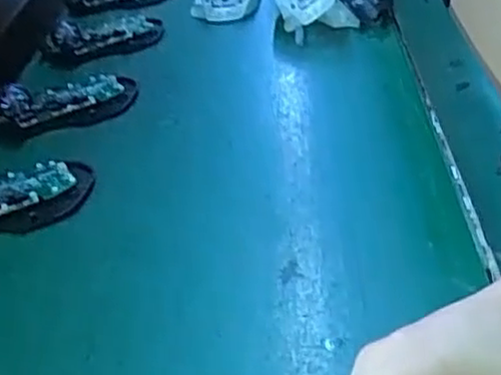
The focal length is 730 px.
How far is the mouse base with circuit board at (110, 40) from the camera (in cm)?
69.0
